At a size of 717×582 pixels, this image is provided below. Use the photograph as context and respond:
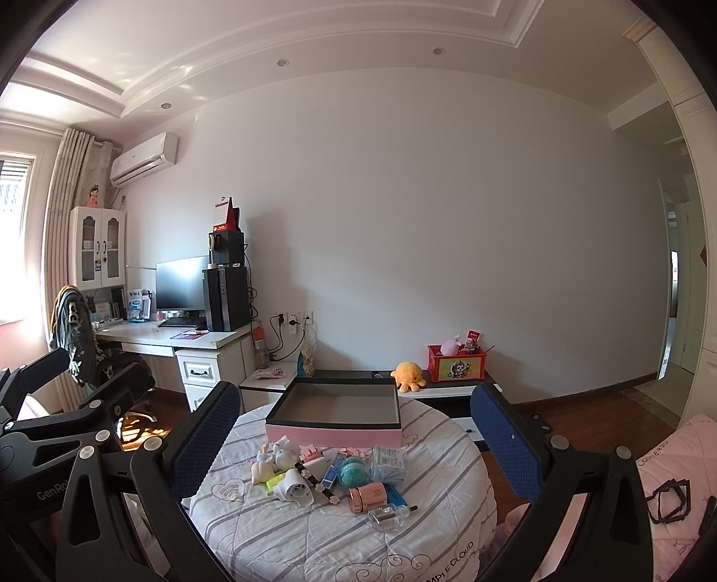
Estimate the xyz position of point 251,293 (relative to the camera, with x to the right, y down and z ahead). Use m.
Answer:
(-0.689, -0.089, 1.782)

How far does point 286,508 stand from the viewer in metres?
0.336

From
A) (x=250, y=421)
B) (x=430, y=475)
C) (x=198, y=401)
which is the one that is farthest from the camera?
(x=198, y=401)

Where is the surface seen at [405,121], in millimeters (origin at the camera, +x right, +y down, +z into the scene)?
(356, -1258, 1551)

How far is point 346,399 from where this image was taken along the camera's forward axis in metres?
0.727

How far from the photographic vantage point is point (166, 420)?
1.634 metres

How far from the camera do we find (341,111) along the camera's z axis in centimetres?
158.0

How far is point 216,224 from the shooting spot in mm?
1490

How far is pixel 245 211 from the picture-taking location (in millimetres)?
1726

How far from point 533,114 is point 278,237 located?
2191mm

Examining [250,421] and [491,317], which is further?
[491,317]

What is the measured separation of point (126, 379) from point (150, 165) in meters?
2.556

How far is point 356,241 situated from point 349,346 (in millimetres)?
666

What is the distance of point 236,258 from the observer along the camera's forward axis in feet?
5.146

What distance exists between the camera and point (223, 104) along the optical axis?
5.383 ft

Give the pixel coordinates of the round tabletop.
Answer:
[403, 550]

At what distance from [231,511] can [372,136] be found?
1964 mm

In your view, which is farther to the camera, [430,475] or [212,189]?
[212,189]
